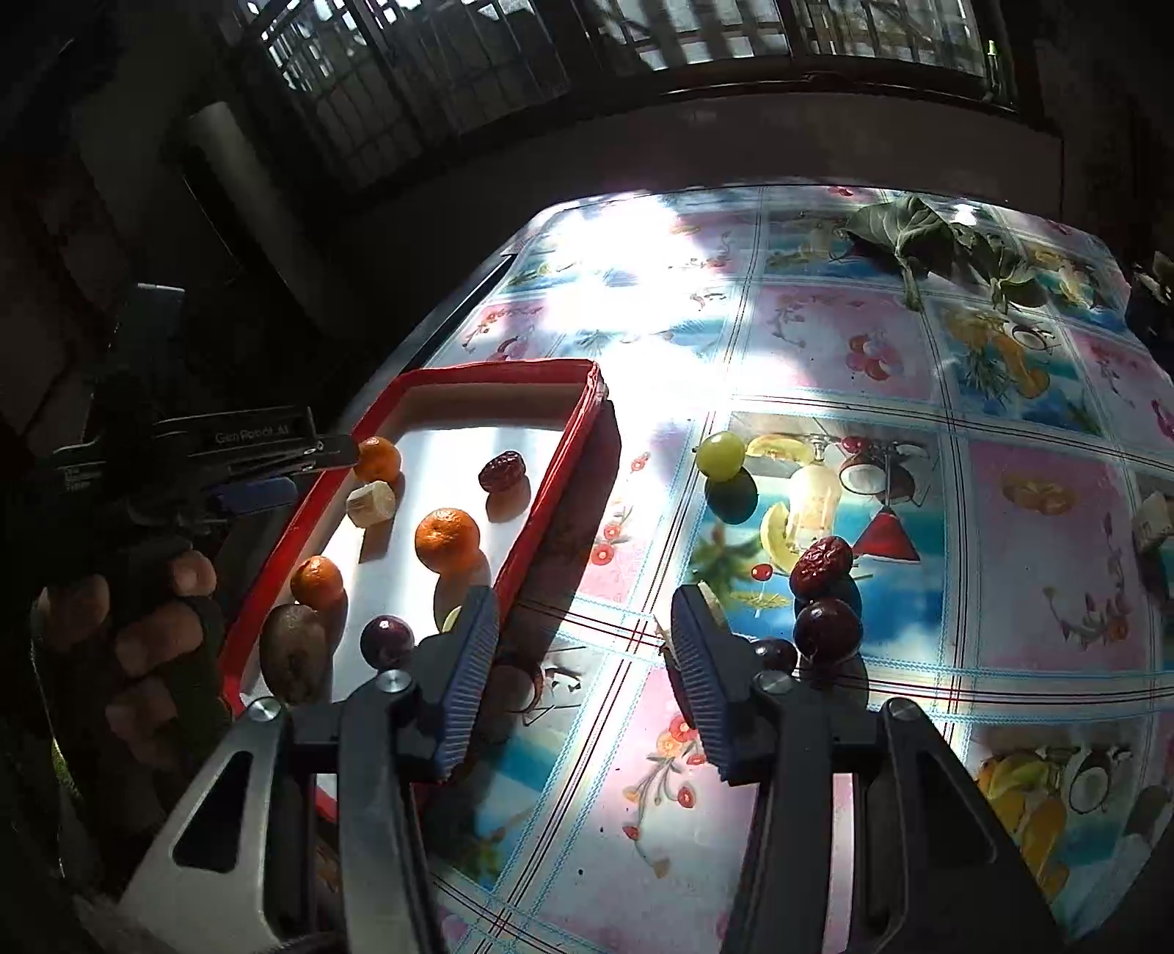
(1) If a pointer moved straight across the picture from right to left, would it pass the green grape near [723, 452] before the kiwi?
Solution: yes
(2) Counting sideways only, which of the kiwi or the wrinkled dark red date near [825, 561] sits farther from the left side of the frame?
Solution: the wrinkled dark red date
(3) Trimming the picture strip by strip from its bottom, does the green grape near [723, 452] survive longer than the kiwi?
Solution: yes
